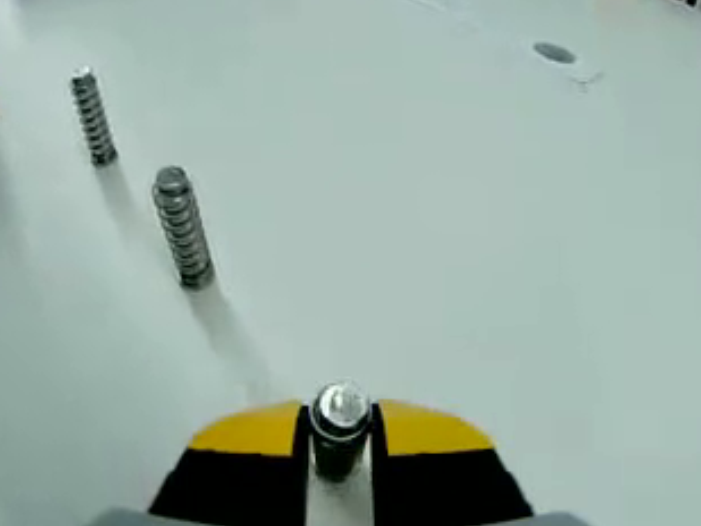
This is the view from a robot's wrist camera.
Compared with the point at (116, 14), is the point at (643, 336) closer to the camera? Reply YES or NO. Answer: YES.
how much deeper in the frame is the point at (386, 227) than the point at (82, 429) Answer: Around 7.8 cm.
Camera-to-point at (597, 268) range? Answer: Around 21.8 cm.
Checking: how far is the point at (148, 236) from my camera right now? Answer: Around 21.3 cm.
Estimate the distance between the camera and the point at (400, 286). Answer: Around 20.6 cm.
How far apart, point to point, are the point at (643, 336) and the point at (148, 236)? Answer: Around 23.7 cm.
